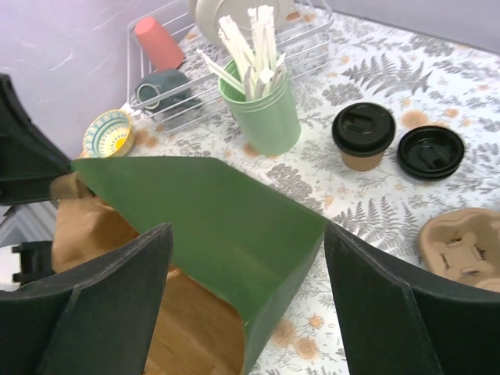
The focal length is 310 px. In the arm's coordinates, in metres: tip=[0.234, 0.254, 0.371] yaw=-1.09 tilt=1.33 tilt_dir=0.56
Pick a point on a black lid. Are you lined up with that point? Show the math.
Black lid: at (431, 151)
Spot straight below the gripper: (321, 302)
Error right in the picture ~ 0.192 m
Error up in the picture ~ 0.212 m
Picture right, in the arm's axes = (cos(yaw), sin(yaw)) = (cos(-1.09), sin(-1.09)) = (0.462, -0.887)
Picture up, in the arm's axes = (-sin(yaw), cos(yaw)) = (0.887, 0.462)
Move = error right * picture right + error up * picture up = 0.192 * (0.462, -0.887) + 0.212 * (0.887, 0.462) = (0.277, -0.072) m
Target = tip + move = (0.234, 0.254) + (0.277, -0.072) = (0.511, 0.182) m
Length of the move = sqrt(0.277**2 + (-0.072)**2) = 0.286 m
Lined up (within 0.02 m)? 0.286 >= 0.02, so no
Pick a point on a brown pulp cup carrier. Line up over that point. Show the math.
Brown pulp cup carrier: at (458, 241)
Spot straight below the gripper: (321, 302)
Error right in the picture ~ 0.196 m
Error up in the picture ~ 0.070 m
Picture right, in the arm's axes = (cos(yaw), sin(yaw)) = (cos(-1.09), sin(-1.09)) = (0.462, -0.887)
Picture up, in the arm's axes = (-sin(yaw), cos(yaw)) = (0.887, 0.462)
Move = error right * picture right + error up * picture up = 0.196 * (0.462, -0.887) + 0.070 * (0.887, 0.462) = (0.153, -0.142) m
Target = tip + move = (0.234, 0.254) + (0.153, -0.142) = (0.387, 0.112) m
Length of the move = sqrt(0.153**2 + (-0.142)**2) = 0.209 m
Lined up to begin with (within 0.02 m)? 0.209 >= 0.02, so no
